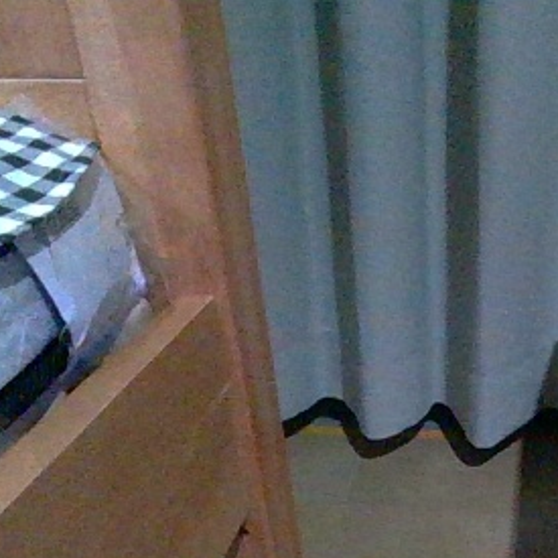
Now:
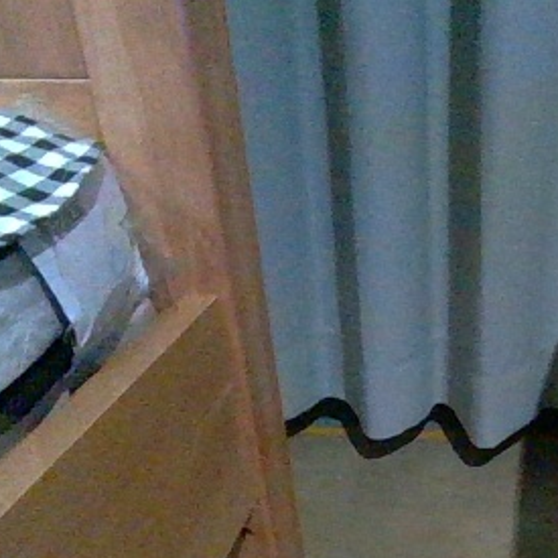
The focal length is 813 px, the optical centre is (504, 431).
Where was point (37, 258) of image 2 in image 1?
[32, 259]
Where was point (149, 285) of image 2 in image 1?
[145, 285]
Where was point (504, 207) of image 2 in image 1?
[502, 207]
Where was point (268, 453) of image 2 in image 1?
[266, 453]
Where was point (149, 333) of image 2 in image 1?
[145, 334]
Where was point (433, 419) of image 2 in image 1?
[431, 418]
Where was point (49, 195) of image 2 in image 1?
[45, 196]
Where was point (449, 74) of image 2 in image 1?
[447, 73]
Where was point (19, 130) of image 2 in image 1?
[14, 130]
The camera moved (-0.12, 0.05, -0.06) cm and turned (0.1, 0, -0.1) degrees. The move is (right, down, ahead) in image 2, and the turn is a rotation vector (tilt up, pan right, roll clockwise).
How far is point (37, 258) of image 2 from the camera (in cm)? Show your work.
Match in image 1: (32, 259)
Lens distortion: small
Without the rotation = (32, 259) rotated by (-0.1, 0, 0.1) degrees = (32, 260)
Parallax in x = 32 − 37 = -5 px, too small to triangulate
Depth ≈ 35.4 cm
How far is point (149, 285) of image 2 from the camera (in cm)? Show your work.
Match in image 1: (145, 285)
Lens distortion: small
Without the rotation = (145, 285) rotated by (-0.1, 0, 0.1) degrees = (145, 286)
Parallax in x = 145 − 149 = -4 px, too small to triangulate
Depth ≈ 46.7 cm
